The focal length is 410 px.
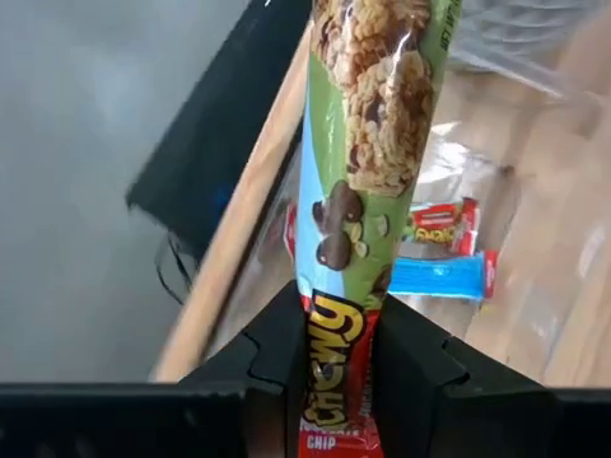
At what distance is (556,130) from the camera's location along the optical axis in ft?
0.989

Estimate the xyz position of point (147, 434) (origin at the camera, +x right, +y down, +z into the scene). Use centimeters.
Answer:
(-1.3, 1.7, 3.5)

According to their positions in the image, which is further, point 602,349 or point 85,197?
point 85,197

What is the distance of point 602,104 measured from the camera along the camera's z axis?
301 millimetres

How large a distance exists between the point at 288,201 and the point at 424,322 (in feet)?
0.736

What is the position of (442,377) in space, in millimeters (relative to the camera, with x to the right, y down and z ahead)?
(20, 22, 60)

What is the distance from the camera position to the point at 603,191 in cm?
29.9

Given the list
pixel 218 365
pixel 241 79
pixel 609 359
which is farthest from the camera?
pixel 241 79

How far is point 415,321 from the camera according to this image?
0.080 m

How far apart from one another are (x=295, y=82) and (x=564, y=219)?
219 millimetres

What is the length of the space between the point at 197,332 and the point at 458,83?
260mm

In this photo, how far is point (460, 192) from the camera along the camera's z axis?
29.8 centimetres

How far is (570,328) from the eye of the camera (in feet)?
0.968

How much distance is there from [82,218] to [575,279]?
1.388ft

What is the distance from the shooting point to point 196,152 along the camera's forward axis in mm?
382

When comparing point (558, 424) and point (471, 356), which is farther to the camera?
point (471, 356)

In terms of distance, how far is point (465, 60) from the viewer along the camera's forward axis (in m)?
0.293

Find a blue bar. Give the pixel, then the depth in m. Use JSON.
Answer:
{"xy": [441, 275], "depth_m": 0.269}
